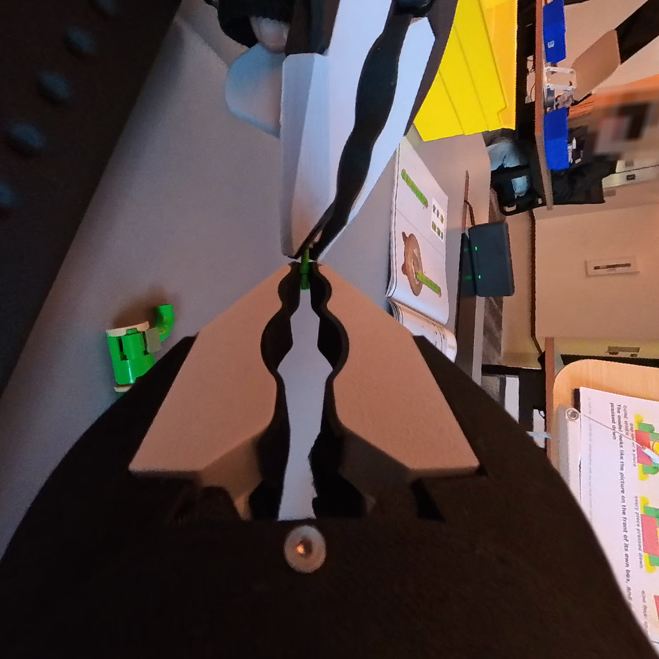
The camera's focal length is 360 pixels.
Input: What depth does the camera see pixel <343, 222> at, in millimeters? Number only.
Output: 140
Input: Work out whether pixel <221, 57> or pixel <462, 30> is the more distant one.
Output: pixel <462, 30>
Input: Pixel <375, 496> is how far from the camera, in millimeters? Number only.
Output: 75
